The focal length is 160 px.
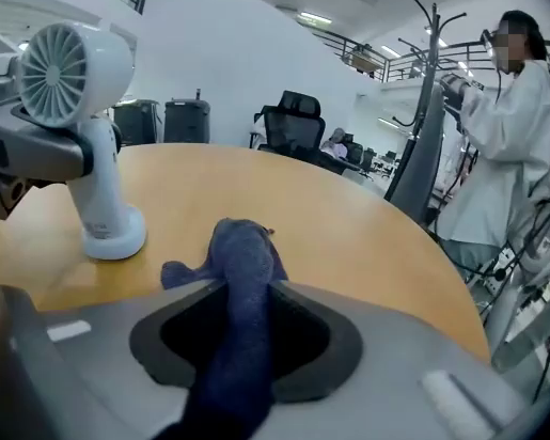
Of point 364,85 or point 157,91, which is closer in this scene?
point 157,91

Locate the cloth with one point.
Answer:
[236, 298]

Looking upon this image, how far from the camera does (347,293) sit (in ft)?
0.491

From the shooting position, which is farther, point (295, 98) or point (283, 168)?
point (295, 98)

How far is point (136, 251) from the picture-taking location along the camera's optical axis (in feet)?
0.411

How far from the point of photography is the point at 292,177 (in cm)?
41.1

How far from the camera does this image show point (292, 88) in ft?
6.231

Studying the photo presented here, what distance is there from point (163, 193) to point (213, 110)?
2.291 metres

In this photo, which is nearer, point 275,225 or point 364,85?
point 275,225

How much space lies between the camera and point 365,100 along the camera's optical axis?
3466mm

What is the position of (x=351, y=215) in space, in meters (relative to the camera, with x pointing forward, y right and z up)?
(0.296, 0.146, 0.007)

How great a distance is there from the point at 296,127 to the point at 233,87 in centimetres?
151.0

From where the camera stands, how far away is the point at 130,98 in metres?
1.381

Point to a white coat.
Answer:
[514,147]

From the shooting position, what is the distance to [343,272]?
0.171 meters

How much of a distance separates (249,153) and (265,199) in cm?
36.8

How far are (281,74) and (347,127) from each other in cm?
137.1

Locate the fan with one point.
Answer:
(81, 74)

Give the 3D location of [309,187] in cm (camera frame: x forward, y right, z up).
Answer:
(37.5, 8.2, 7.6)

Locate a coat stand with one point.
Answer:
[422, 114]

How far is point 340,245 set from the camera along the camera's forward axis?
211mm
